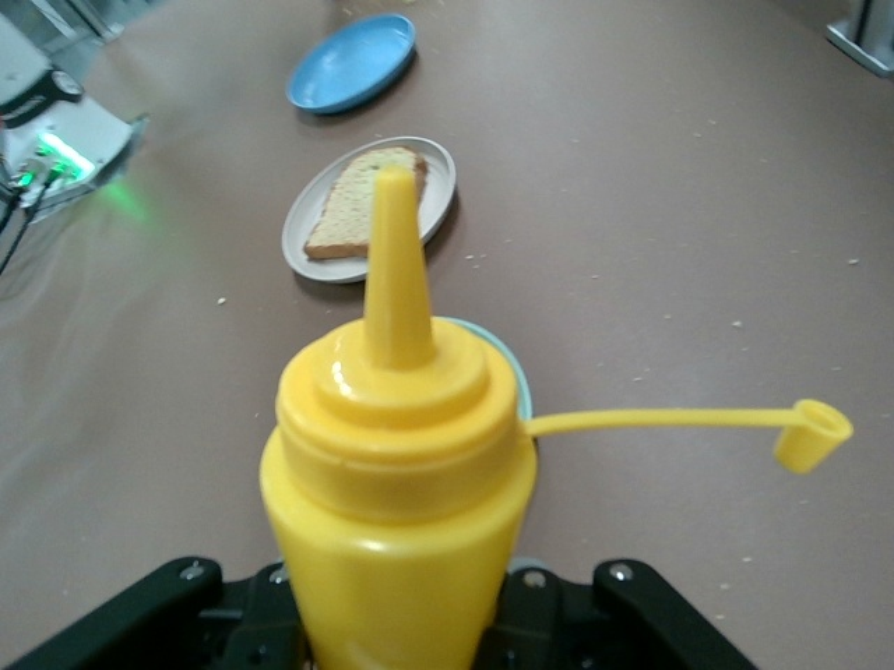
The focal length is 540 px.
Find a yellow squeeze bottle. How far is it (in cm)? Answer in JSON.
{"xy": [398, 464], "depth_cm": 7.9}
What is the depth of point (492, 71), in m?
0.657
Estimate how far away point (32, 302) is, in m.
0.769
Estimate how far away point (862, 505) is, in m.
0.293
